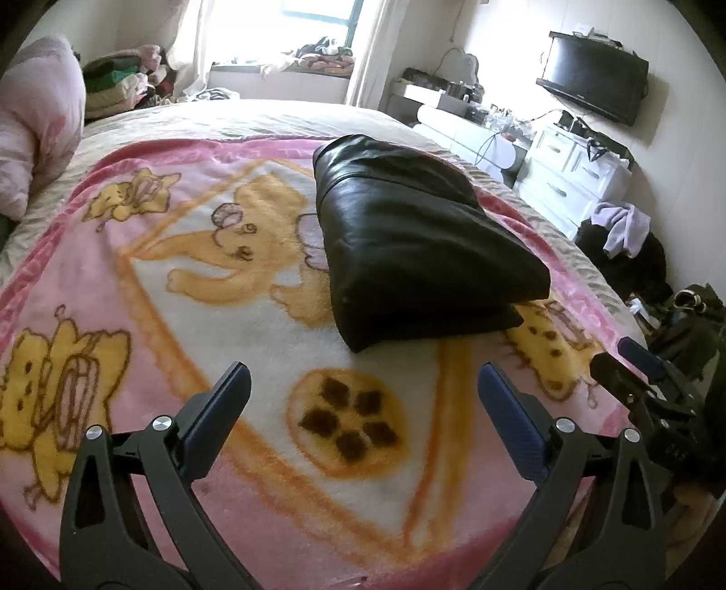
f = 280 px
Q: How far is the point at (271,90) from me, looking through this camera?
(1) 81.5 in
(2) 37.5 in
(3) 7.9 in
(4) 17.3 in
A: 1
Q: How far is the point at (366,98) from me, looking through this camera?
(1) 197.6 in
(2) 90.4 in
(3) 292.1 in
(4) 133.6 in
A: 2
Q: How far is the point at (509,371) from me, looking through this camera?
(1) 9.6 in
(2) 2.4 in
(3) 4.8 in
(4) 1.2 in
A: 1
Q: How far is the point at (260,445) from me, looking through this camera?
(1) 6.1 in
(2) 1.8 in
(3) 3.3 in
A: 1
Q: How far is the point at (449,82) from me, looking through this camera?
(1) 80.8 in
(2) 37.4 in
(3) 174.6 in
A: 1
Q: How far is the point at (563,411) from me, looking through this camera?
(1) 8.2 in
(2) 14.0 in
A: 1
